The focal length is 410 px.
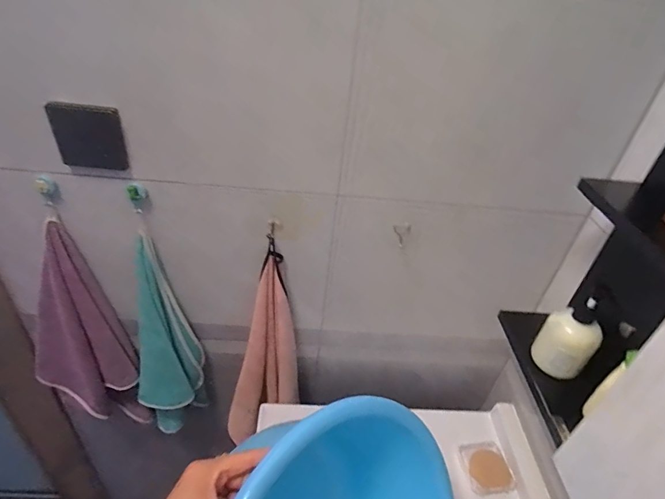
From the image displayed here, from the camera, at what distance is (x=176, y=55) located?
0.480 m

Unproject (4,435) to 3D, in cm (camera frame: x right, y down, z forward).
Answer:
(-104.4, 59.1, 131.3)

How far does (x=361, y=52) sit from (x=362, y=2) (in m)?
0.054

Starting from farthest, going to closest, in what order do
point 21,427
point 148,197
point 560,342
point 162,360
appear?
1. point 21,427
2. point 162,360
3. point 148,197
4. point 560,342

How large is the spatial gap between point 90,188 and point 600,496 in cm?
75.1

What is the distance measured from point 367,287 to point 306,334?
164 millimetres

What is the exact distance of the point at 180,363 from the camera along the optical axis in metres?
0.743

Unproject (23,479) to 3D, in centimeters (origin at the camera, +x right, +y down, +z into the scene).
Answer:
(-100.4, 74.6, 134.0)

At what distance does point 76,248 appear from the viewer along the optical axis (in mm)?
696

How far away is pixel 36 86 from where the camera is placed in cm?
60.3

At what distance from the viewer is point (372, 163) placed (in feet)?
2.012

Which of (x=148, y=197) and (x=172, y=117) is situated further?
(x=148, y=197)

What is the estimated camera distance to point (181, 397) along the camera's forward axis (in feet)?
2.583

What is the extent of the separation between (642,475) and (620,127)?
0.453 m

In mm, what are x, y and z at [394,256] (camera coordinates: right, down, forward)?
(110, 12, 734)

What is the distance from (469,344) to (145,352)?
0.614m

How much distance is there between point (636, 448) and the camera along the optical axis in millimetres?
360

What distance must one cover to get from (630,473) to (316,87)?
527 millimetres

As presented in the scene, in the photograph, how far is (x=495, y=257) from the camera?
2.417 feet

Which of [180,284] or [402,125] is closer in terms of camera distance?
[402,125]

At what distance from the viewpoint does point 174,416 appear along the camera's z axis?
894 millimetres

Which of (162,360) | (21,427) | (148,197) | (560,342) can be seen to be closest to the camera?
(560,342)

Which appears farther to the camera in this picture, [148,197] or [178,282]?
[178,282]
